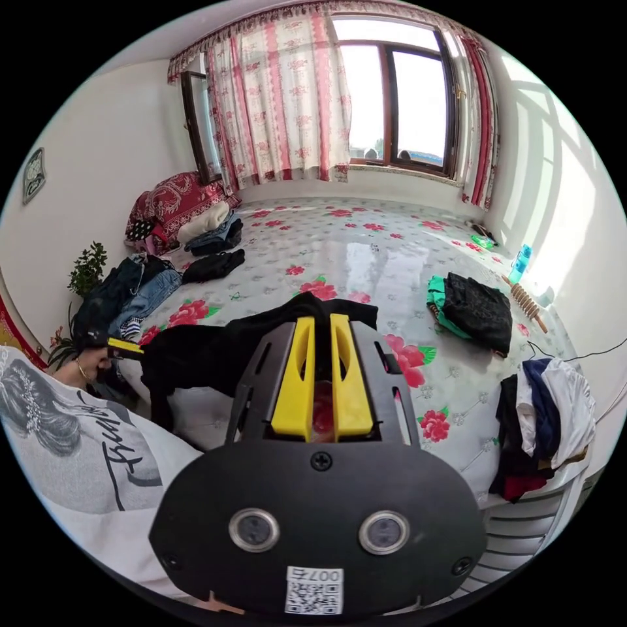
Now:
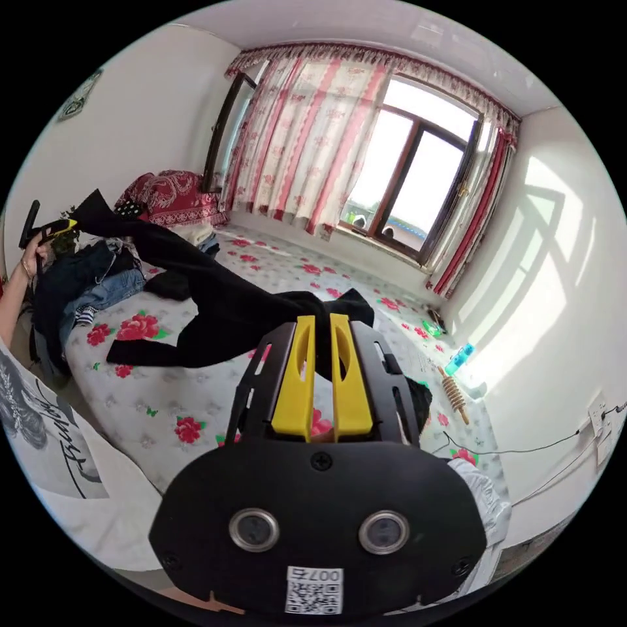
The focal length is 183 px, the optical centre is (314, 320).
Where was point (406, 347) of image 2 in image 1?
[464, 261]
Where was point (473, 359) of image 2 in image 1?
[532, 264]
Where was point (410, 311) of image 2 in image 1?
[455, 229]
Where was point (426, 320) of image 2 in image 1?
[474, 235]
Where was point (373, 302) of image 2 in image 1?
[415, 227]
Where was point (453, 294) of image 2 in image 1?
[492, 202]
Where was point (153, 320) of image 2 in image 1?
[200, 303]
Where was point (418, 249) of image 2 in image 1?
[441, 163]
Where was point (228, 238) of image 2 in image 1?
[246, 214]
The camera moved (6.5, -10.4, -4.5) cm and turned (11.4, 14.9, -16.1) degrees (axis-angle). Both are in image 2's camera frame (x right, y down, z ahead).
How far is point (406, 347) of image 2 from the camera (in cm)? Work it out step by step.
Match in image 1: (464, 261)
Lens distortion: too large to triangulate
Estimated depth: about 107.8 cm
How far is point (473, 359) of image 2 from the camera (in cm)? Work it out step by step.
Match in image 1: (532, 264)
Lens distortion: too large to triangulate
Estimated depth: about 102.1 cm
